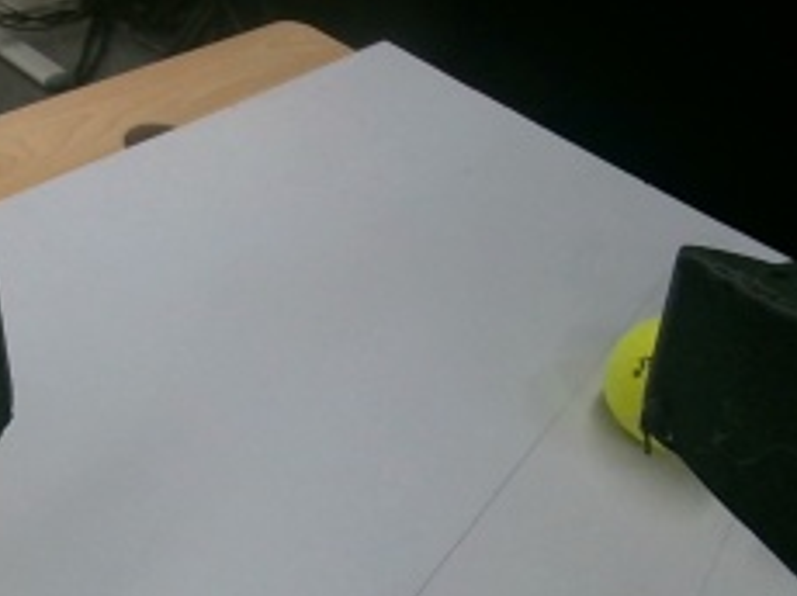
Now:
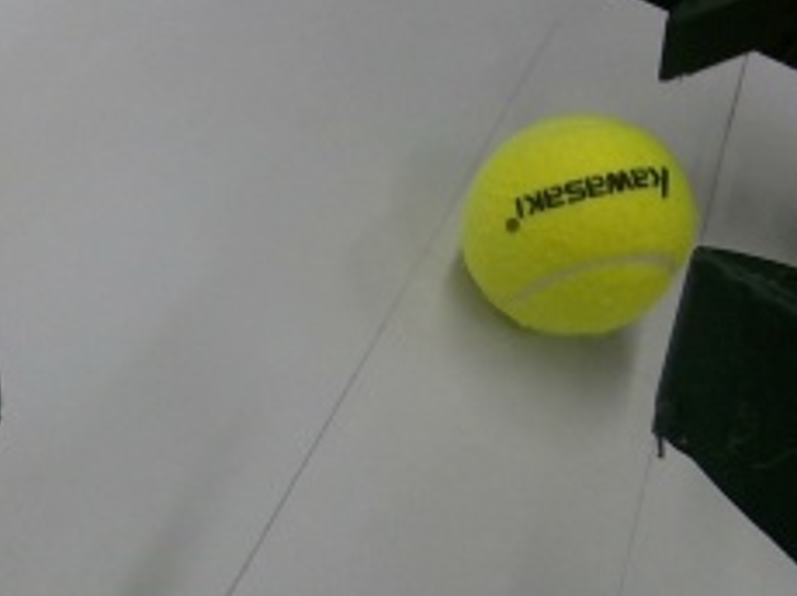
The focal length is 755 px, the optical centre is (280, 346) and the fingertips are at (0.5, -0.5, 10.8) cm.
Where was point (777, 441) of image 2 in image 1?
[760, 438]
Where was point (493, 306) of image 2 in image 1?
[622, 427]
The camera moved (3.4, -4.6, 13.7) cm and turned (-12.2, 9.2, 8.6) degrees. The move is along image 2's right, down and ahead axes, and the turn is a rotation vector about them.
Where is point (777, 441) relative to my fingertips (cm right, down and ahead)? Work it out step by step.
Same point in image 1: (760, 438)
Lens distortion: small
Without the rotation = (760, 438) rotated by (12.2, -9.2, -8.6) degrees = (603, 217)
Parallax in y = 217 - 441 = -224 px
Pixels from centre = 217 - 346 = -129 px
Depth = (focal length * move down - pixels from centre * move ahead) / parallax = (755 * (-4.6) - (-129) * 13.7) / (-224) = (-3473 - (-1767.3)) / (-224) = -1705.7 / (-224) = 7.6 cm
Right of the camera = (x - centre x) * depth / focal length = (777 - 280) * 7.6 / 755 = 5.0 cm
Down from the camera = (y - centre y) * depth / focal length = (441 - 346) * 7.6 / 755 = 1.0 cm
Offset = (right, down, depth) - fingertips = (5.0, 1.0, 7.6) - (0.5, -0.5, 10.8) = (4.5, 1.5, -3.2) cm
Between the fingers? maybe
